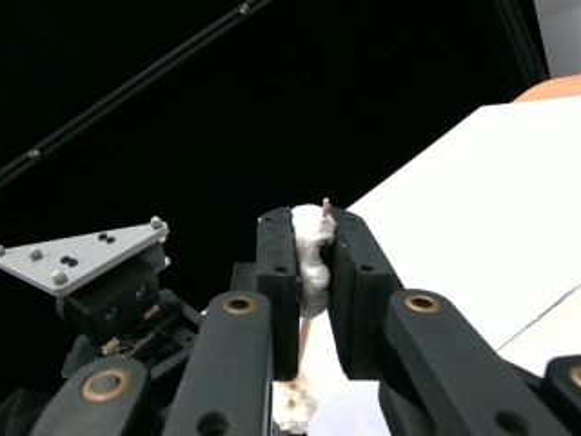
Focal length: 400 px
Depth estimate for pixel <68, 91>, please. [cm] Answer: 100.3 centimetres
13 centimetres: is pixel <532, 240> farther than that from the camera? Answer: Yep
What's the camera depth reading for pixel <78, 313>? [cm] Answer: 17.9 centimetres
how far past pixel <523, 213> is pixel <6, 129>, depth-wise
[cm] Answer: 66.3 centimetres
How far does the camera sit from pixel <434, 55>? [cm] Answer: 127.5 centimetres
